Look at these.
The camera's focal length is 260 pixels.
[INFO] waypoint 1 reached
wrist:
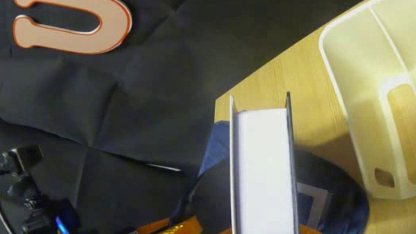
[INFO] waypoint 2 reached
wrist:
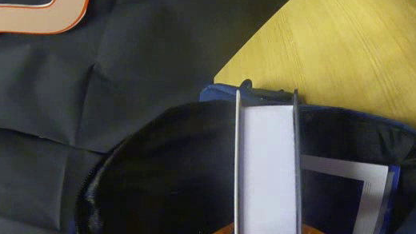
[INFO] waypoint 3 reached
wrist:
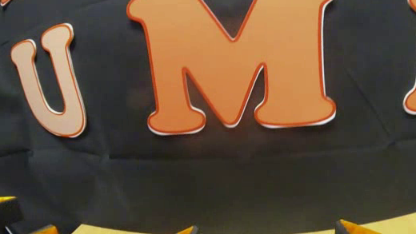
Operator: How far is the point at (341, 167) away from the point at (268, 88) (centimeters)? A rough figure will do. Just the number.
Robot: 26
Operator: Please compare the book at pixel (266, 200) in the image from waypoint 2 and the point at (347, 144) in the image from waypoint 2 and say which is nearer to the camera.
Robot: book at pixel (266, 200) in the image from waypoint 2
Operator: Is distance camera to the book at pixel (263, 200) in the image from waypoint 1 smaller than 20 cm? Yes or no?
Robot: yes
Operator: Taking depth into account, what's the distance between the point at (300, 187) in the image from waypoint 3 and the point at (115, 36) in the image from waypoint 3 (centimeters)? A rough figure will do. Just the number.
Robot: 54
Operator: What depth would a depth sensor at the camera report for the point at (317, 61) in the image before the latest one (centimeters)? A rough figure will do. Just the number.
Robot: 37
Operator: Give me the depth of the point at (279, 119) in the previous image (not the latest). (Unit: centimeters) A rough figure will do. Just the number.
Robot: 13
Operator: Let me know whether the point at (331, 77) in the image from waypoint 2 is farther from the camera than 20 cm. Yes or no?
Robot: yes
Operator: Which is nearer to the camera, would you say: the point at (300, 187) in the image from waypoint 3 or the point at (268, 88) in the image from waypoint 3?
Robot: point at (268, 88) in the image from waypoint 3
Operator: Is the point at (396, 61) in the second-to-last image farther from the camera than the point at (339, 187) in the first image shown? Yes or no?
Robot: no
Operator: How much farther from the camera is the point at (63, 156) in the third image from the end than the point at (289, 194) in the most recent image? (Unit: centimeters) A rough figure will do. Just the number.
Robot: 20
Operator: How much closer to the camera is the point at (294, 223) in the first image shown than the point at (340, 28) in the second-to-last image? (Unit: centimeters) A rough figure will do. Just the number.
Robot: 23
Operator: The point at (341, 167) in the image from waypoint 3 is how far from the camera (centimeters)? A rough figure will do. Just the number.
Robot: 49
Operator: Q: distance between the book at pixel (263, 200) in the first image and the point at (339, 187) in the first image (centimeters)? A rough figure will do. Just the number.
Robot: 31
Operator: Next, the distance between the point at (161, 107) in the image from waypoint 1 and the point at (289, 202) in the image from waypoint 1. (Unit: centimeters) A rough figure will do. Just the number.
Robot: 65
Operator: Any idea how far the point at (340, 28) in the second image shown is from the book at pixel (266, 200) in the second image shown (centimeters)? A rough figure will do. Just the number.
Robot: 34
